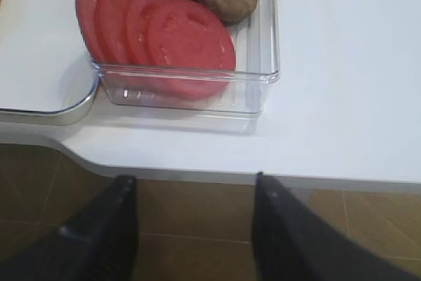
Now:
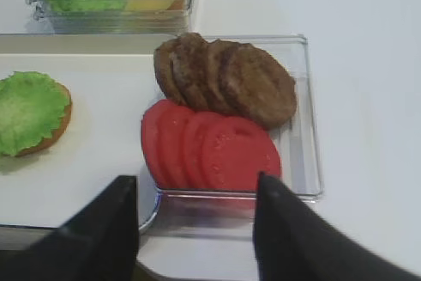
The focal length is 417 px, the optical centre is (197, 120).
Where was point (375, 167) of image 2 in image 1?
[335, 67]
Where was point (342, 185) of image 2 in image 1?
[300, 82]
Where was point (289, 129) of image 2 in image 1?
[247, 26]
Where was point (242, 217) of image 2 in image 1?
[190, 109]
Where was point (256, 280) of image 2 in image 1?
[201, 170]
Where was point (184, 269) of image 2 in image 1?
[123, 158]
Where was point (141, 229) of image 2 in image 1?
[73, 110]
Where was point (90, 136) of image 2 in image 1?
[23, 23]
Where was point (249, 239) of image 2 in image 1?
[196, 130]
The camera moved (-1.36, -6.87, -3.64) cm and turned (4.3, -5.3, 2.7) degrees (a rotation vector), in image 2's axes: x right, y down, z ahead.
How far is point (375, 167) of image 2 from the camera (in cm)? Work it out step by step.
Same point in image 1: (335, 67)
Lens distortion: small
Without the rotation = (335, 67) rotated by (-4.3, 5.3, -2.7) degrees = (376, 90)
Parallax in y = 90 - 167 = -77 px
Pixels from centre = 90 - 120 = -30 px
Depth = (focal length * move down - pixels from centre * move ahead) / parallax = (417 * (-6.87) - (-30) * (-3.64)) / (-77) = (-2864.79 - 109.2) / (-77) = -2973.99 / (-77) = 38.6 cm
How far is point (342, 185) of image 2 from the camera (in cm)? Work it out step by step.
Same point in image 1: (300, 82)
Lens distortion: small
Without the rotation = (300, 82) rotated by (-4.3, 5.3, -2.7) degrees = (340, 107)
Parallax in y = 107 - 185 = -78 px
Pixels from centre = 107 - 120 = -13 px
Depth = (focal length * move down - pixels from centre * move ahead) / parallax = (417 * (-6.87) - (-13) * (-3.64)) / (-78) = (-2864.79 - 47.32) / (-78) = -2912.11 / (-78) = 37.3 cm
